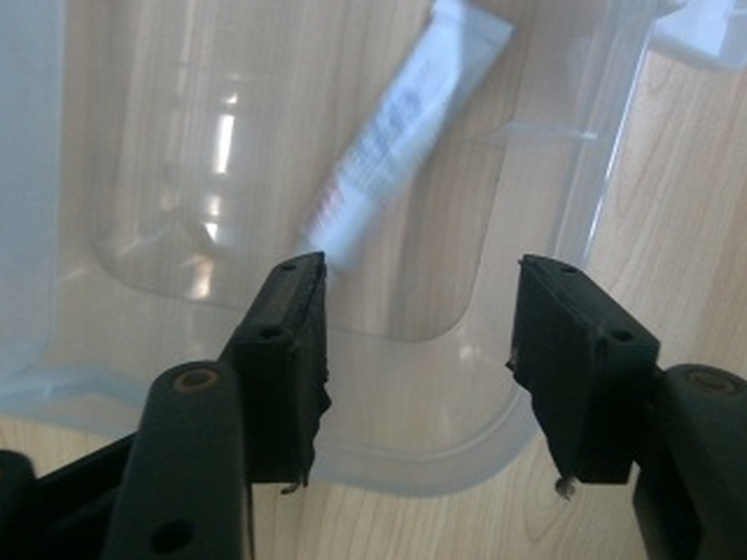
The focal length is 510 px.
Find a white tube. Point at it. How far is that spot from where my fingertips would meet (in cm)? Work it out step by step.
Where the fingertips would meet: at (419, 314), depth ≈ 11.4 cm
White tube: at (407, 129), depth ≈ 21.1 cm
Forward = object depth - fingertip depth = 21.1 - 11.4 = 9.7 cm
Right of the fingertips ≈ 0.3 cm
Down from the fingertips ≈ -7.0 cm
Distance = √(forward² + right² + down²) = √(9.7² + 0.3² + (-7.0)²) = 12.0 cm
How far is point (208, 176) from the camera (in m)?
0.223
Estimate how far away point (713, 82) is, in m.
0.202
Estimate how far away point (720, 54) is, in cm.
19.2
